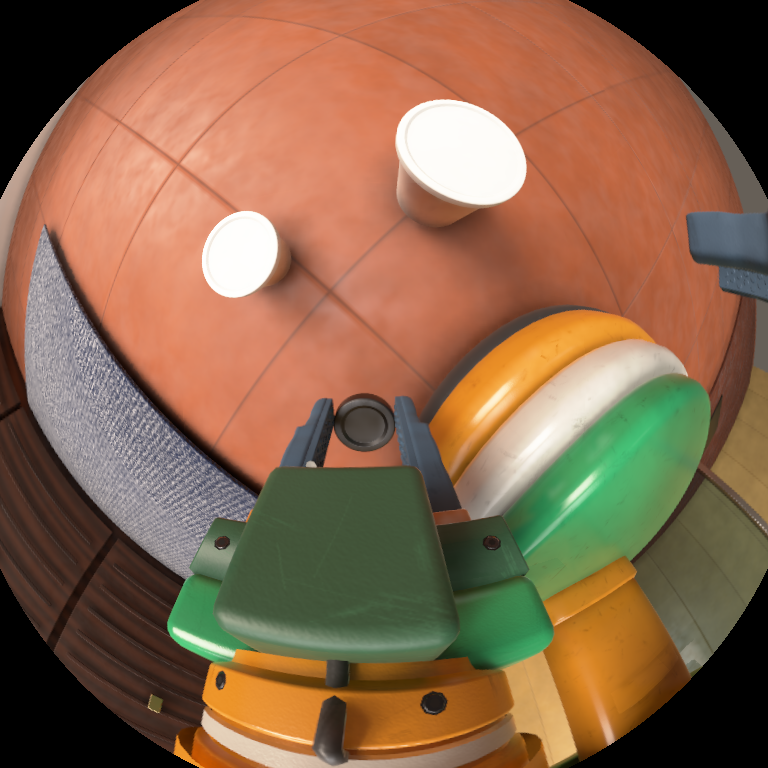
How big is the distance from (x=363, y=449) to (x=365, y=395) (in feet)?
0.125

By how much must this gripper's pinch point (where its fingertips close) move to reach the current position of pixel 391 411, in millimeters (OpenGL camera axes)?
(18, -1, 6)

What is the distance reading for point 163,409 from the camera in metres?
0.281

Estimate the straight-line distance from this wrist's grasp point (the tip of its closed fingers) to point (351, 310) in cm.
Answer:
12.8

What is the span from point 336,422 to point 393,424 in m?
0.036

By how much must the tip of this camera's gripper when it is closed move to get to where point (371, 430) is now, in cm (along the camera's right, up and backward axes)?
(0.5, -1.4, 0.1)

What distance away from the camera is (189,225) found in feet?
0.665

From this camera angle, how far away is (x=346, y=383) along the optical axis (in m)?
0.282

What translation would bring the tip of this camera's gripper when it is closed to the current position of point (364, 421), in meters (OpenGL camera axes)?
(0.001, -0.008, 0.004)

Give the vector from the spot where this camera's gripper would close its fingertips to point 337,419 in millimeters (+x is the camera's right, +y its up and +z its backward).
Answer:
(-16, -6, 7)

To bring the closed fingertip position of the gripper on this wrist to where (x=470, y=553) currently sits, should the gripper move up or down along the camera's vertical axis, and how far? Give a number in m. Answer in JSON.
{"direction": "down", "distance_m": 0.023}

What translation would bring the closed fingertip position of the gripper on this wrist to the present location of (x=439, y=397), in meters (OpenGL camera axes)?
(0.065, 0.004, -0.070)

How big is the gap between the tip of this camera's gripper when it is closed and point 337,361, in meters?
0.119

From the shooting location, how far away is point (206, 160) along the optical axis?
17.3cm

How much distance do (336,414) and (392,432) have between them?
3.8cm

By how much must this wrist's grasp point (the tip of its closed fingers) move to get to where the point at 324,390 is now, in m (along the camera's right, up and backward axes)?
(-0.054, 0.009, -0.116)

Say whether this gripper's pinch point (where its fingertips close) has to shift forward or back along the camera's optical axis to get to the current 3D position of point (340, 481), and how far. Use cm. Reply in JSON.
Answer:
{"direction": "back", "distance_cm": 12.3}

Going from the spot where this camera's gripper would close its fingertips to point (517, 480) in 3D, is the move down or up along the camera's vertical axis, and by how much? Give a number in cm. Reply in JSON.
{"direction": "down", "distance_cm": 4.6}

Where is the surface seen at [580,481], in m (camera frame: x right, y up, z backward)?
(0.110, -0.054, -0.107)

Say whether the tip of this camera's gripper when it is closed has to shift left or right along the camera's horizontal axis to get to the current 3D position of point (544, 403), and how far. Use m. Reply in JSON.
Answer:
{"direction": "right", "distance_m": 0.120}
